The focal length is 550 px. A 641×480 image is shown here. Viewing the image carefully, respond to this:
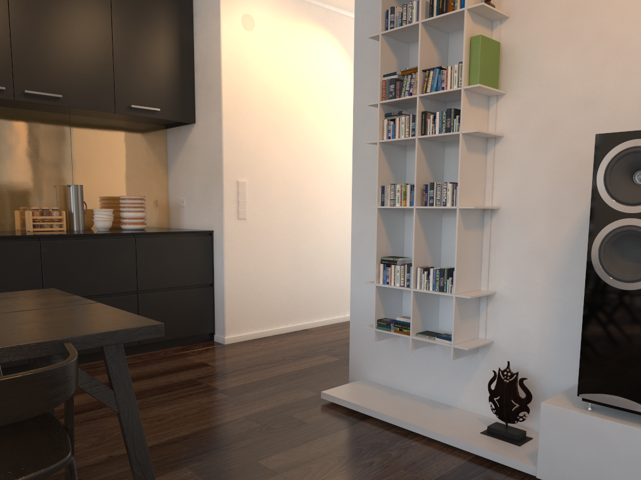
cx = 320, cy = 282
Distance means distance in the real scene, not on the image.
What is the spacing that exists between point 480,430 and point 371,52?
2060 millimetres

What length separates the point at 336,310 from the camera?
17.0 ft

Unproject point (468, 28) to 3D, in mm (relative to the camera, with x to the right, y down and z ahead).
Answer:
(637, -1091, 2383)

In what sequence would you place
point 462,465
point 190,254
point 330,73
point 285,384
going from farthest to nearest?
point 330,73
point 190,254
point 285,384
point 462,465

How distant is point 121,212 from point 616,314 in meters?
3.59

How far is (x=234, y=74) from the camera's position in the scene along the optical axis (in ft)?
13.7

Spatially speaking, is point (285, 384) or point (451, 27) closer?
point (451, 27)

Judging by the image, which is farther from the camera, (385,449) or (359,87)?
(359,87)

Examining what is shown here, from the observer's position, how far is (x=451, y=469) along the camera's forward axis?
228cm

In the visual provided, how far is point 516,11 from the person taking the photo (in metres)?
2.43

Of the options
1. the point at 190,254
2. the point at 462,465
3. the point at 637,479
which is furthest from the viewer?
the point at 190,254

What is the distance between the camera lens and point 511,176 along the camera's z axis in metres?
2.51

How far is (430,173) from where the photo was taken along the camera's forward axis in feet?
8.83

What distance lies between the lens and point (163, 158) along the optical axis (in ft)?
15.6

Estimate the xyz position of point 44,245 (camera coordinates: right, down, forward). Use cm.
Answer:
(-174, -23, 350)

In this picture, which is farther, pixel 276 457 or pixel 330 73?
pixel 330 73

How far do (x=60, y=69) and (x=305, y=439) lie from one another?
2.92 m

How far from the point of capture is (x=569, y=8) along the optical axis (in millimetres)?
2268

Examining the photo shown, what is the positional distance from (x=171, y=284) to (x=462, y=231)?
2412mm

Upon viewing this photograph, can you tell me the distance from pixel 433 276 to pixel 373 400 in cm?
76

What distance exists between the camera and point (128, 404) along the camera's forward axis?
1844 mm

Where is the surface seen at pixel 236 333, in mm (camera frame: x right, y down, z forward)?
(-672, 415, 4418)

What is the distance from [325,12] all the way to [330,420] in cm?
356
